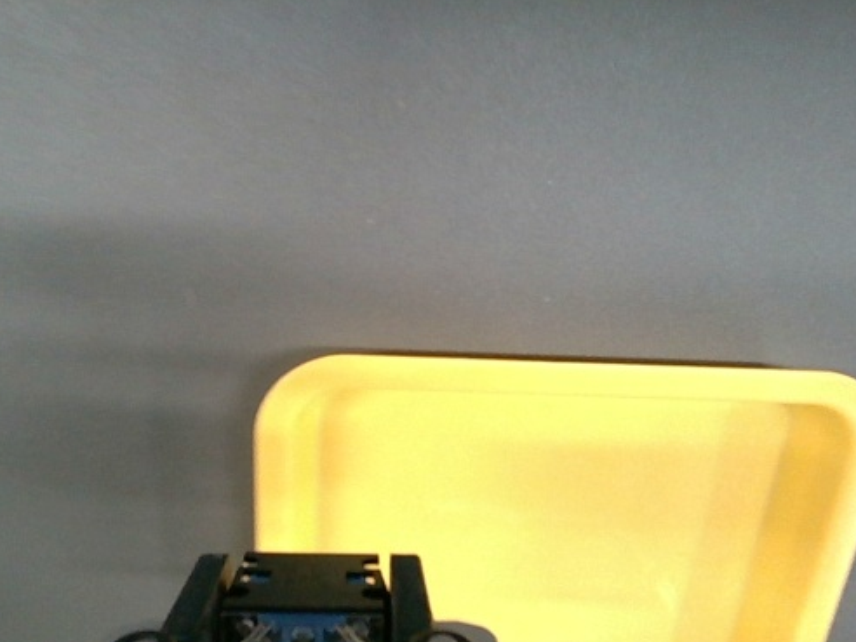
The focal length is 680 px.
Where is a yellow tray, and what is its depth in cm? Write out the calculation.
Pixel: (656, 517)
Endpoints: (266, 396), (841, 590)
Apparent size = sqrt((841 - 266)^2 + (590 - 396)^2) = 607 px
Physical size: about 27.3 cm
Depth = focal length * physical size / apparent size = 680 * 27.3 / 607 = 30.6 cm
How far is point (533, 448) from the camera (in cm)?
31.1
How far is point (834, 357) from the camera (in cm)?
29.5
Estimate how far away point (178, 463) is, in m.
0.319
